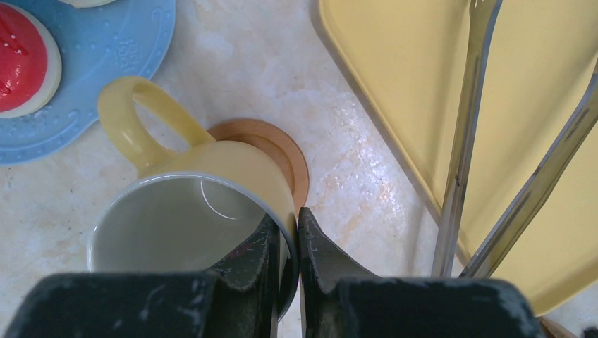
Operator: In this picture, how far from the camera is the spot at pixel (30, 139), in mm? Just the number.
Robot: 197
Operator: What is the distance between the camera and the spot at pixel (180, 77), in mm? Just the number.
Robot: 212
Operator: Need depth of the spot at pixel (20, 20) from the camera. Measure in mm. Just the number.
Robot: 175
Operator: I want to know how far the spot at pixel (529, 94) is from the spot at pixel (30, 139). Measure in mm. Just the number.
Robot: 351
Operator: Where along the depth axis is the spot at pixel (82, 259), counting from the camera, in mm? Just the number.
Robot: 227
